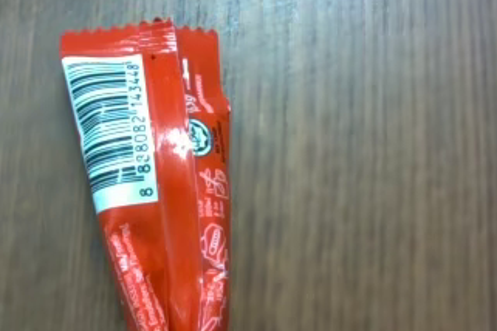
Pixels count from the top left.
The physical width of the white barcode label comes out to 1.3 centimetres.
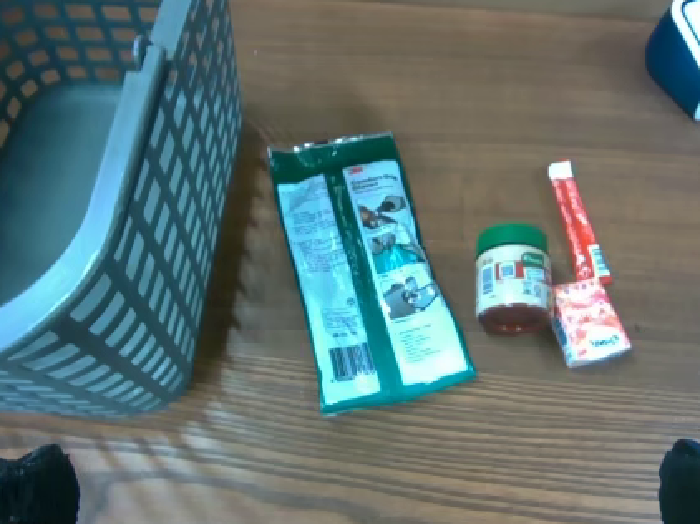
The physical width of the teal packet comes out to 12.3 centimetres.
